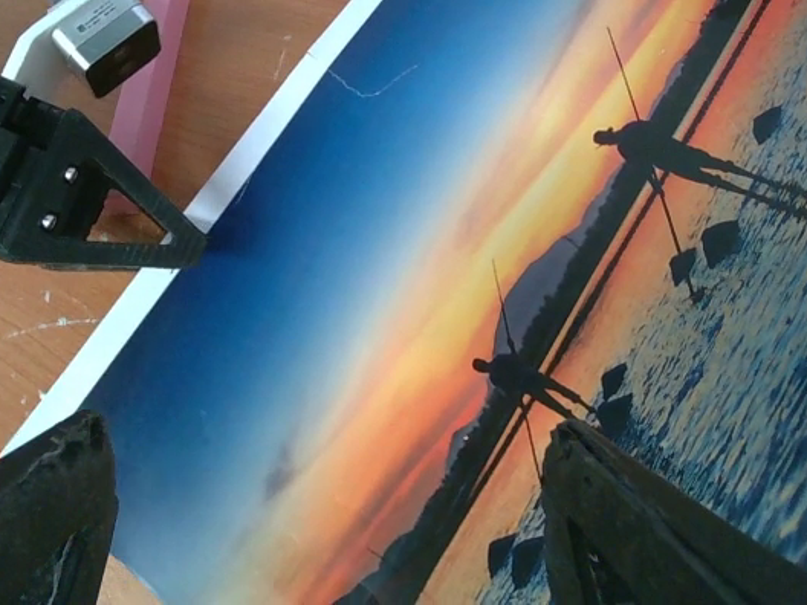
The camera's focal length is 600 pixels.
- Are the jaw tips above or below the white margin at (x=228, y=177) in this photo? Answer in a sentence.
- The jaw tips appear below the white margin at (x=228, y=177) in the photo.
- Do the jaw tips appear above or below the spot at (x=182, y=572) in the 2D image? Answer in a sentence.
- The jaw tips appear above the spot at (x=182, y=572) in the 2D image.
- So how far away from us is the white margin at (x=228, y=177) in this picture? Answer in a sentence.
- The white margin at (x=228, y=177) lies at roughly 13.0 inches from the camera.
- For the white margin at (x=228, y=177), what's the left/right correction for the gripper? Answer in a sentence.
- To line the gripper up with the white margin at (x=228, y=177), it needs to move 2.2 inches left.
